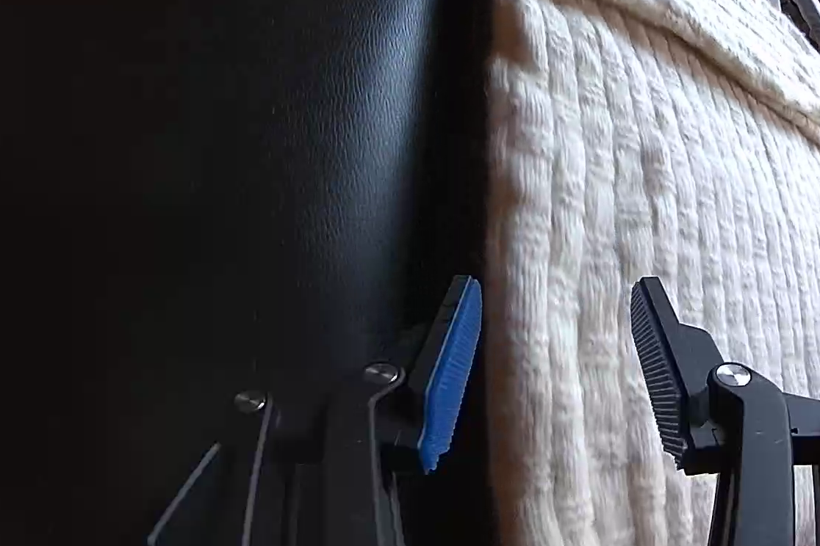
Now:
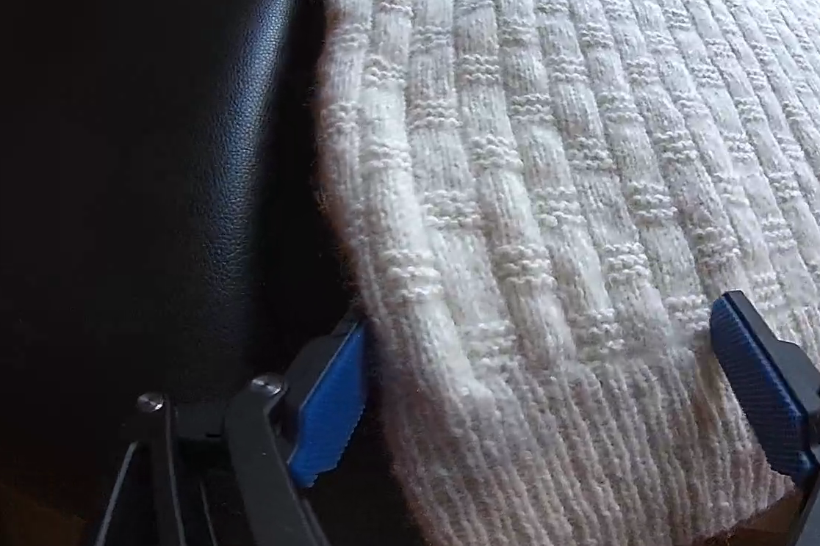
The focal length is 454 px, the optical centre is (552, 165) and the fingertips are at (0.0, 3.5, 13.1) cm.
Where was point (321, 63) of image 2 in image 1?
[484, 236]
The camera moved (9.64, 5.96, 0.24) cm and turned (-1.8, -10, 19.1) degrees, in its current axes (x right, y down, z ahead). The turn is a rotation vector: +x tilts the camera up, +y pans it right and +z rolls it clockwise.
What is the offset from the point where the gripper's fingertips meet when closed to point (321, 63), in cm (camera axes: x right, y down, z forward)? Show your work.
Same point in image 1: (484, 236)
Lens distortion: too large to triangulate
Depth ~ 14.2 cm
Right of the camera ~ -8.1 cm
Down from the camera ~ -3.6 cm
Offset = (right, down, depth) - fingertips = (-8.1, -3.6, 14.2) - (0.0, 3.5, 13.1) = (-8.1, -7.1, 1.1) cm
Between the fingers? no
